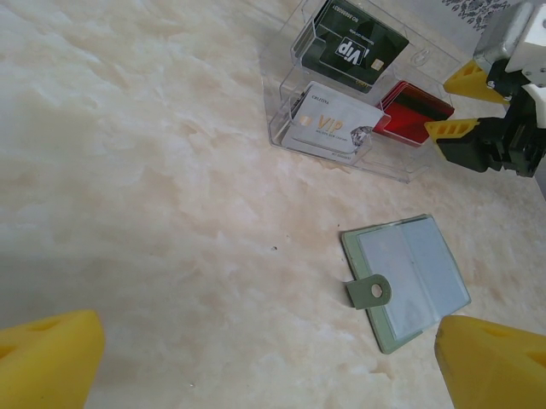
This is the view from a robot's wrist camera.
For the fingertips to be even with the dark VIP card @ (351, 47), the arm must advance 24.6 centimeters.
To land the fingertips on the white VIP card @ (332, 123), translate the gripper 5.5 centimeters to the right, 0.8 centimeters up and 23.2 centimeters forward.
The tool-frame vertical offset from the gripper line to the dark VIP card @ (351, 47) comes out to 7.0 centimeters up.
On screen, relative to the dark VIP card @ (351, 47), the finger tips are lower.
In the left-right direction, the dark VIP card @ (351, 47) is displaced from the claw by 6.9 centimeters to the right.
